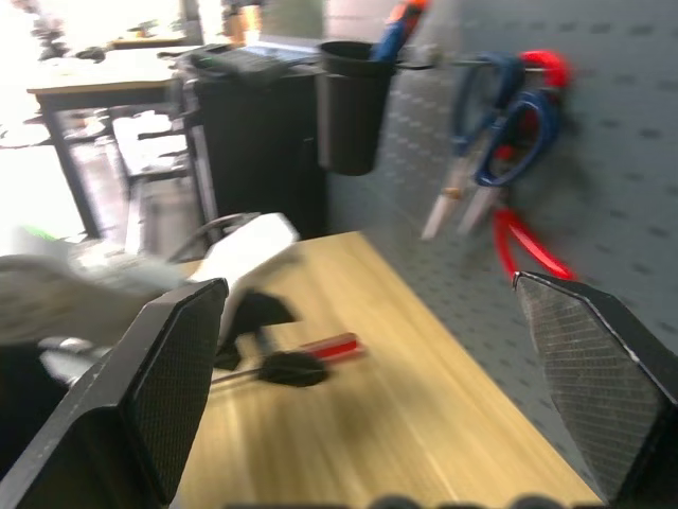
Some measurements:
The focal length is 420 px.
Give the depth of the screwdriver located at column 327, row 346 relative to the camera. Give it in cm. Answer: About 44.0 cm.
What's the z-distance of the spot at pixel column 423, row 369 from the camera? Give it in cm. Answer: About 43.2 cm.
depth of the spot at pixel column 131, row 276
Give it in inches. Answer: About 10.5 in.
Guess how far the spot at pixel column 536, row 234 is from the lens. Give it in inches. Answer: About 12.1 in.
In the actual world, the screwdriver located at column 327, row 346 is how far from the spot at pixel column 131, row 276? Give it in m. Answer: About 0.228 m.
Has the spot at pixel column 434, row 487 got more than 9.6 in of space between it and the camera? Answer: Yep.
